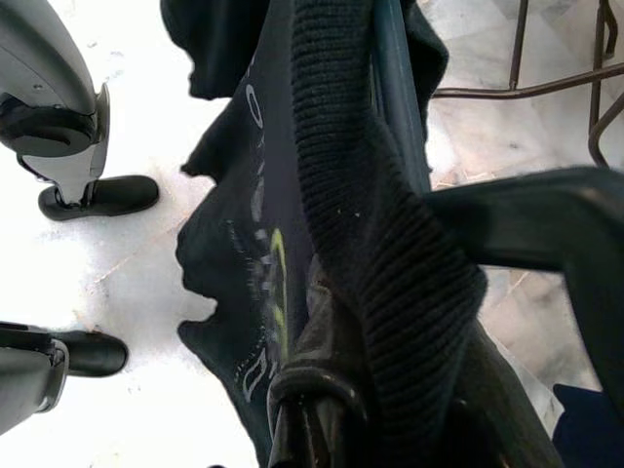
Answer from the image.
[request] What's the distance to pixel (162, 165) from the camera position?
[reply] roughly 71.9 cm
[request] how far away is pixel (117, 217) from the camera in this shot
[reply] roughly 67.4 cm
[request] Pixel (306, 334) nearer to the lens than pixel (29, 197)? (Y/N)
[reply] Y
